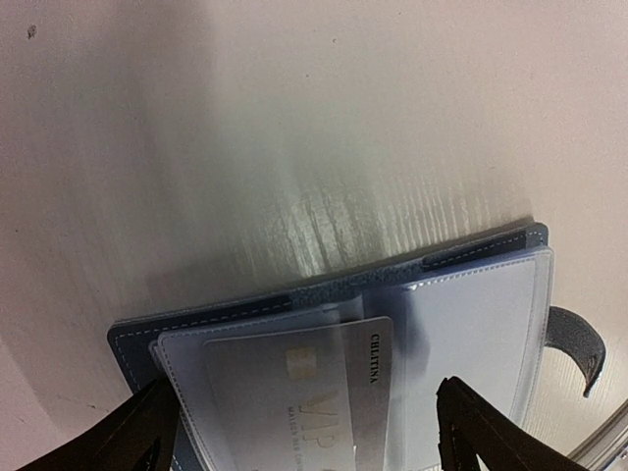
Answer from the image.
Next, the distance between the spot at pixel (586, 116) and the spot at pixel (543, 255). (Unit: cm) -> Approximately 7.1 centimetres.
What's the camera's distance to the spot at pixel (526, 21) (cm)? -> 9.3 centimetres from the camera.
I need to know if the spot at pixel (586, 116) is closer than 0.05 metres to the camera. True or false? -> False
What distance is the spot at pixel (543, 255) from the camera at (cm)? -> The spot at pixel (543, 255) sits about 10.3 centimetres away.
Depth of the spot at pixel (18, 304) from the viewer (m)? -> Roughly 0.080 metres from the viewpoint.
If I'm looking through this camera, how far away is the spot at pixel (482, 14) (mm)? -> About 90 millimetres.
